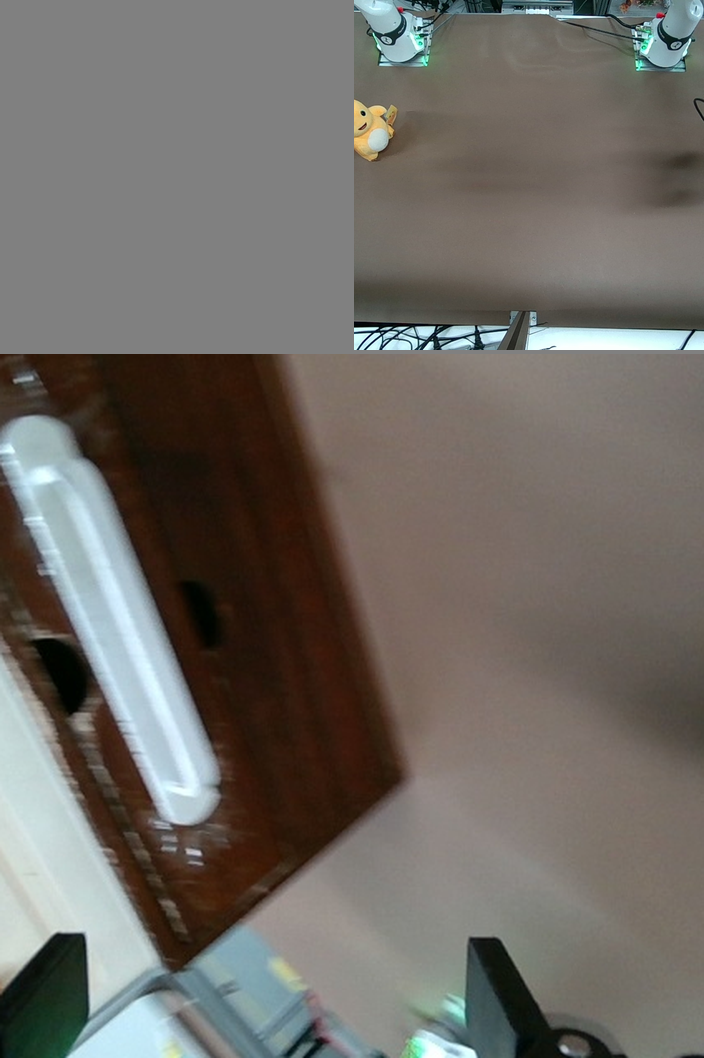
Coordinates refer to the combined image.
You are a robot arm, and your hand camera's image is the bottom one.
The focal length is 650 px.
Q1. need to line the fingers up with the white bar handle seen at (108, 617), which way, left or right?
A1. left

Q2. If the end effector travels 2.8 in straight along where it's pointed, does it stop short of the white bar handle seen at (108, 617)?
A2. yes

